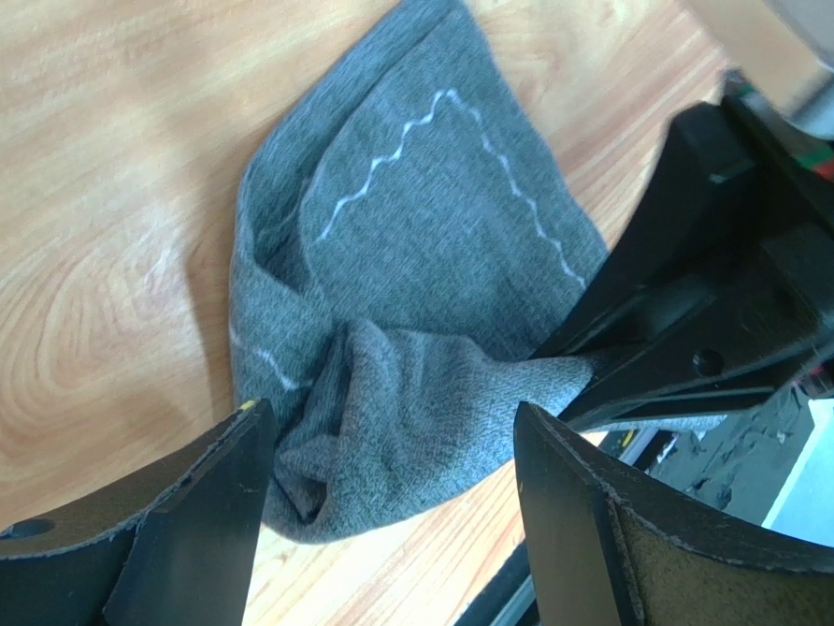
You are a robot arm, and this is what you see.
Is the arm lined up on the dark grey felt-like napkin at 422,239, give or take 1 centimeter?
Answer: No.
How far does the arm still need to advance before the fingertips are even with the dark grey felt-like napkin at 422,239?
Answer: Roughly 89 millimeters.
